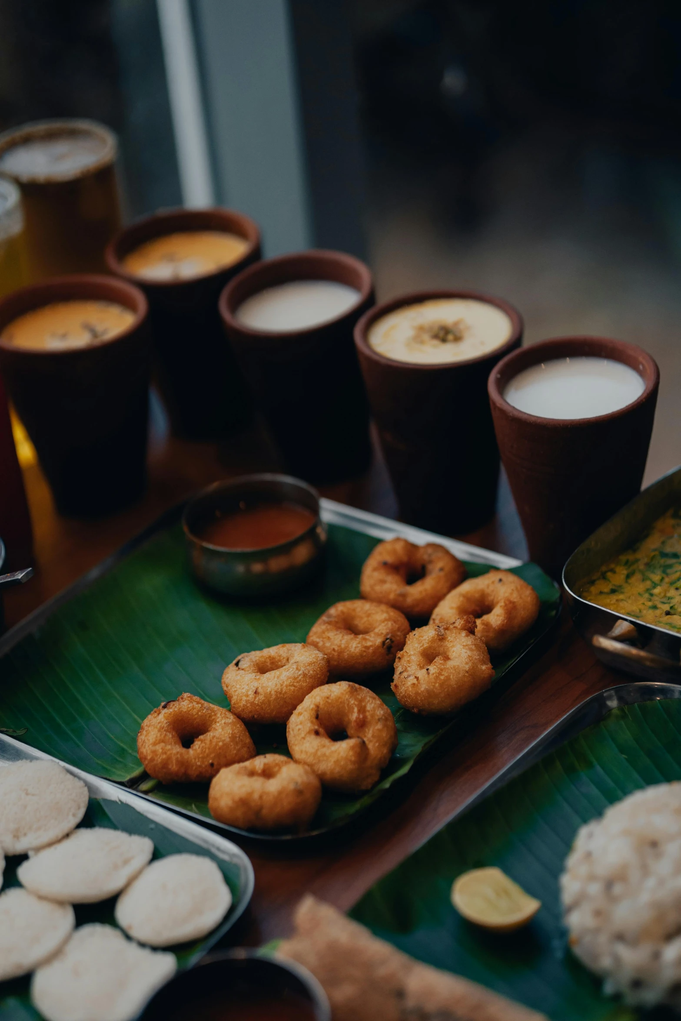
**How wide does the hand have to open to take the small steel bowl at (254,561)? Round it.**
6 centimeters

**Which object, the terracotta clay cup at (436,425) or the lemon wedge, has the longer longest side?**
the terracotta clay cup

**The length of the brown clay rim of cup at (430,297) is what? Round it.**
8 centimeters

